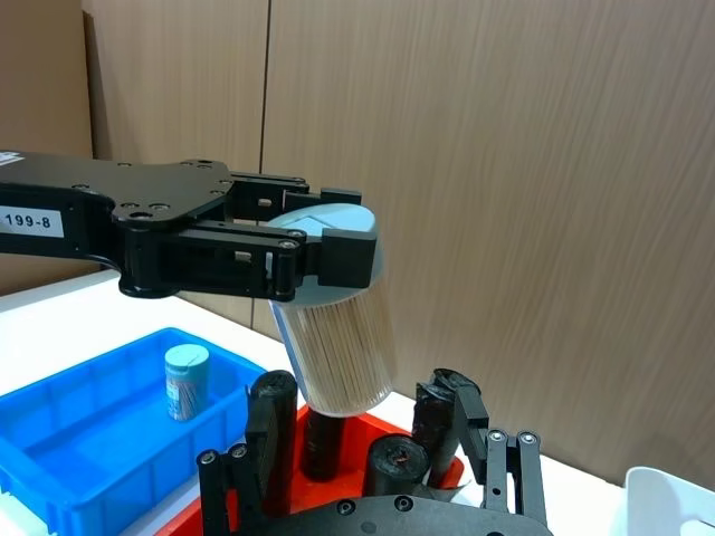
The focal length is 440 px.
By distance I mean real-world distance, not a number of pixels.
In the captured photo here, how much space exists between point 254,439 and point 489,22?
0.494 metres

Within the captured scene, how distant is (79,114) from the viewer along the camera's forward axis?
790 mm

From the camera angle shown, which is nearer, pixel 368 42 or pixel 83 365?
pixel 83 365

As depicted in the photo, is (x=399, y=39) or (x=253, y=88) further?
(x=253, y=88)

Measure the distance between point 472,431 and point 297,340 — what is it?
0.073 m

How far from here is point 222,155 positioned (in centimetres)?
69.4

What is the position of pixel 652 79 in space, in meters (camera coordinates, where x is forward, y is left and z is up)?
(0.415, -0.283, 0.180)

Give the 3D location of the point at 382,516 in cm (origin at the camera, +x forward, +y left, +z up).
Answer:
(10.4, -0.6, -5.9)

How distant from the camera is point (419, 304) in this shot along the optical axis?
59.3 centimetres

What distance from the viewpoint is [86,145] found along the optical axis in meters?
0.817

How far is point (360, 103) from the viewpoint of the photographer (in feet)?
1.860

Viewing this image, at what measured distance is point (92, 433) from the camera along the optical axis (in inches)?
19.11

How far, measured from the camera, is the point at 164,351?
580mm

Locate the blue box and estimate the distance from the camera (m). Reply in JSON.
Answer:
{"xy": [67, 447], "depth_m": 0.461}

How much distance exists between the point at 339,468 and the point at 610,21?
0.530m

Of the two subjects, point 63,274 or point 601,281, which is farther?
point 63,274

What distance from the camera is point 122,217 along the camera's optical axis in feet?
0.401

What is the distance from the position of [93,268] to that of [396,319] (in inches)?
25.57
